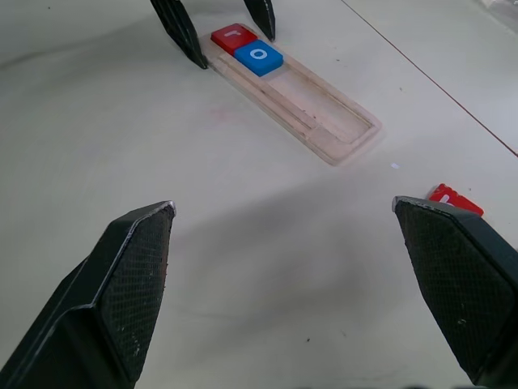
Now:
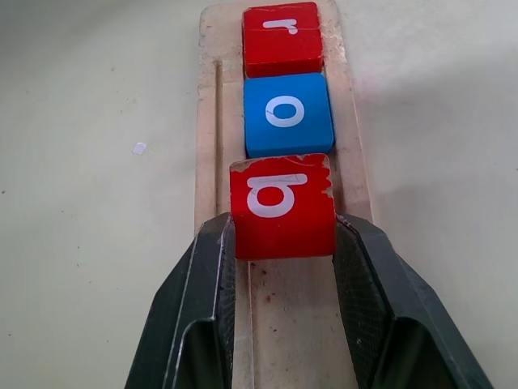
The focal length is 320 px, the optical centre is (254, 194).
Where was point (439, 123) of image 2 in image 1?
[260, 139]
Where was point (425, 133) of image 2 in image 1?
[253, 143]
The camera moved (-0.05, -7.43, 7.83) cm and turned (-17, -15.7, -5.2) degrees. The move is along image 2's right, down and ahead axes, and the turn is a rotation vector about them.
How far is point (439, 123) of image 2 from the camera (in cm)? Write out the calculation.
In image 1: (260, 139)
Lens distortion: small
Without the rotation = (260, 139) rotated by (17, 15.7, 5.2) degrees = (367, 32)
Disparity in y = 32 − 123 = -91 px
Pixels from centre = 32 − 194 = -162 px
Depth = (focal length × move down − pixels from centre × move ahead) ÷ disparity = (320 × (-7.43) − (-162) × 7.83) ÷ (-91) = (-2377.6 − (-1268.46)) ÷ (-91) = -1109.14 ÷ (-91) = 12.2 cm
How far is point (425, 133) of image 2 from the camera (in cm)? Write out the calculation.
In image 1: (253, 143)
Lens distortion: small
Without the rotation = (253, 143) rotated by (17, 15.7, 5.2) degrees = (358, 37)
Disparity in y = 37 − 133 = -96 px
Pixels from centre = 37 − 194 = -157 px
Depth = (focal length × move down − pixels from centre × move ahead) ÷ disparity = (320 × (-7.43) − (-157) × 7.83) ÷ (-96) = (-2377.6 − (-1229.31)) ÷ (-96) = -1148.29 ÷ (-96) = 12.0 cm
